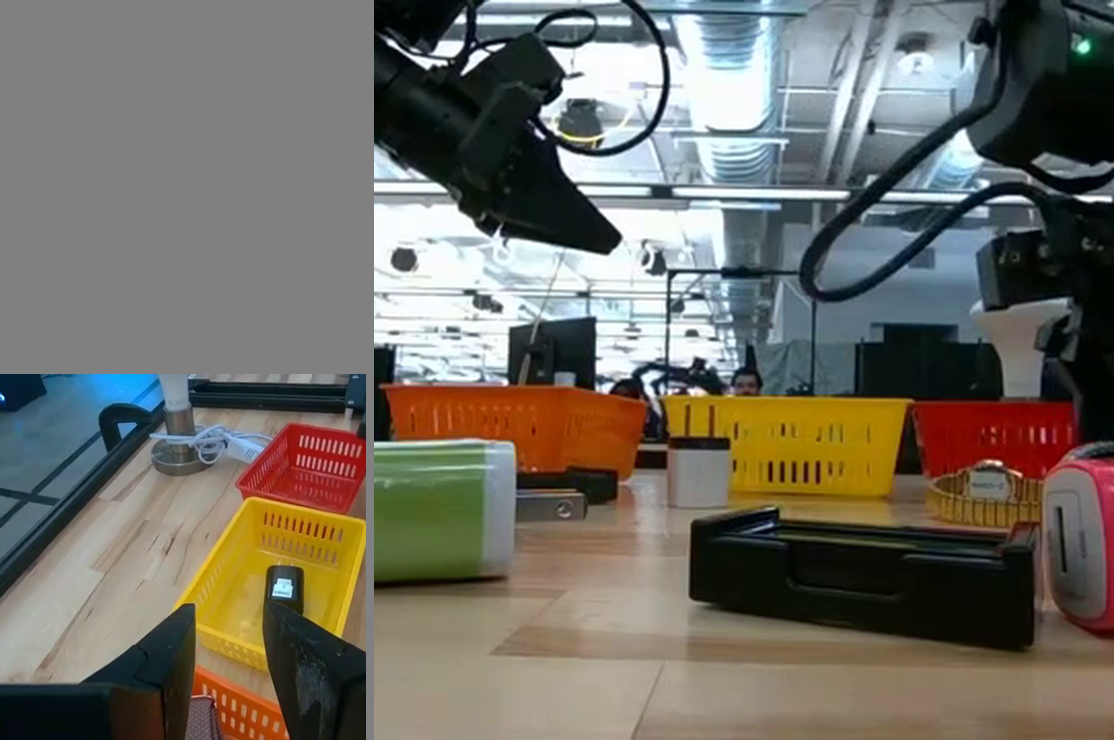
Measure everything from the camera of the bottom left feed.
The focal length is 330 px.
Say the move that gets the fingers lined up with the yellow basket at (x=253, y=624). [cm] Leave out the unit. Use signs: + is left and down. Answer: (-3.4, 9.5)
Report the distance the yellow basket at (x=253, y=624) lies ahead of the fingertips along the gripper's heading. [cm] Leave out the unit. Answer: 15.5
